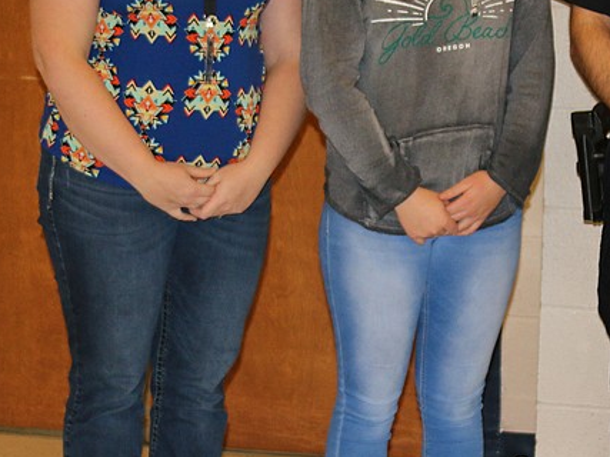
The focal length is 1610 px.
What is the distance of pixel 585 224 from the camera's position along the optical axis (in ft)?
10.5

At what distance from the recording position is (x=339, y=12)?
110 inches

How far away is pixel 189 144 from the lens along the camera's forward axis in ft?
9.38

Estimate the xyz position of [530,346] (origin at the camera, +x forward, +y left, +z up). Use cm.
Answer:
(420, -59, -31)

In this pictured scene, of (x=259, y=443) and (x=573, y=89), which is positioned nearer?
(x=573, y=89)

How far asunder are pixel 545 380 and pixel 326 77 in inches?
34.1

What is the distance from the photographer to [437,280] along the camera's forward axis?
2883 mm

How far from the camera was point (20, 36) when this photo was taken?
14.6ft

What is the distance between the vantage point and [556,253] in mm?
3228

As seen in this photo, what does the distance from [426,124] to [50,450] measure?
6.46 feet

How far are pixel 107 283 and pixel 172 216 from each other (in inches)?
6.3

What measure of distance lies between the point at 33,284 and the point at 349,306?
6.08 ft

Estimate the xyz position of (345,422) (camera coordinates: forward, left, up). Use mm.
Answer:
(2922, -73, -348)

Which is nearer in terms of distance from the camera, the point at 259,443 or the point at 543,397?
the point at 543,397

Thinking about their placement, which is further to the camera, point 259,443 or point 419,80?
point 259,443

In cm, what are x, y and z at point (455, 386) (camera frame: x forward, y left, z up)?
(291, -27, -29)

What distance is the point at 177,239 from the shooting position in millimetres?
2947

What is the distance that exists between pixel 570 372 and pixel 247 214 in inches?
30.1

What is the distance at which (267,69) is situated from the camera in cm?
300

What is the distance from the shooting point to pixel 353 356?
2883 millimetres

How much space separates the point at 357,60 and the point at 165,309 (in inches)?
23.7
